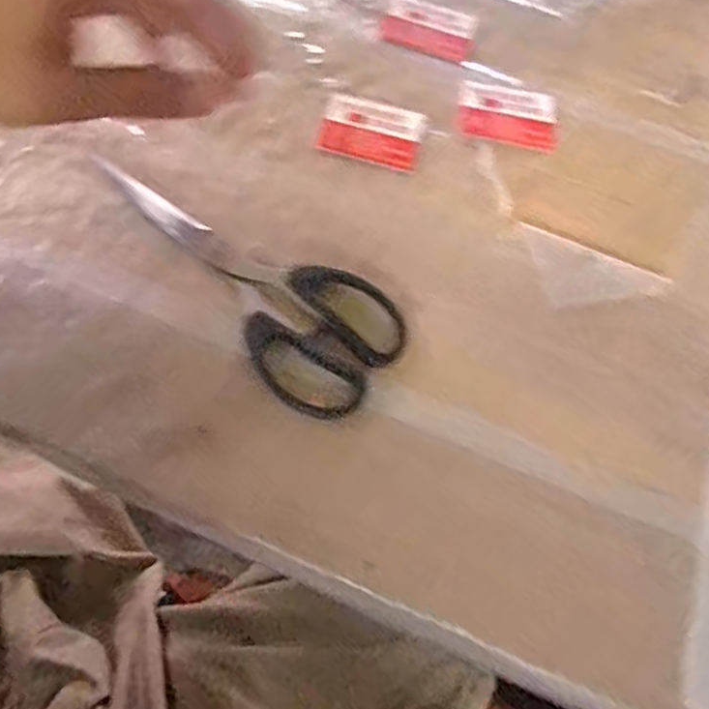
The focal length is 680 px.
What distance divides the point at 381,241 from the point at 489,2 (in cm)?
18.1

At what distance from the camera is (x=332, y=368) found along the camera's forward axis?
12.46 inches

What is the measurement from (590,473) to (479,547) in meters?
0.06

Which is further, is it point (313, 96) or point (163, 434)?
point (313, 96)

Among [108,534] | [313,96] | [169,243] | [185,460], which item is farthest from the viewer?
[108,534]

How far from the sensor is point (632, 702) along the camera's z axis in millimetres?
296

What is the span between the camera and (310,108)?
1.199ft

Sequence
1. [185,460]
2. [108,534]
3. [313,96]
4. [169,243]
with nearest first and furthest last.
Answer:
[185,460] → [169,243] → [313,96] → [108,534]

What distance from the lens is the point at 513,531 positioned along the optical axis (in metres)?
0.31

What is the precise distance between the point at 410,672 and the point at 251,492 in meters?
0.14

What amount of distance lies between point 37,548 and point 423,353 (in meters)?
0.33

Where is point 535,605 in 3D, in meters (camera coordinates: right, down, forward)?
(0.071, 0.101, 0.304)

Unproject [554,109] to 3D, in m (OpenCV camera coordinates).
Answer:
(0.109, -0.137, 0.388)

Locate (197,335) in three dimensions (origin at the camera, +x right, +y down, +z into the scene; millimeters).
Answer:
(-75, -10, 315)

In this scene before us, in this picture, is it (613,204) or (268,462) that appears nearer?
(268,462)

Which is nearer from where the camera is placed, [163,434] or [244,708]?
[163,434]

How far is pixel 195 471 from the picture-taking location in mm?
296

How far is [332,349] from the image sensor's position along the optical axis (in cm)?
32.0

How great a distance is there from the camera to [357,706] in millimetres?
362

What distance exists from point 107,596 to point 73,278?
0.28 m

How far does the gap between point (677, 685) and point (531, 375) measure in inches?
5.14

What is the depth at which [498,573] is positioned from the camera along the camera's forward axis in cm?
30.6

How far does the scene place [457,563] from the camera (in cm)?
30.5
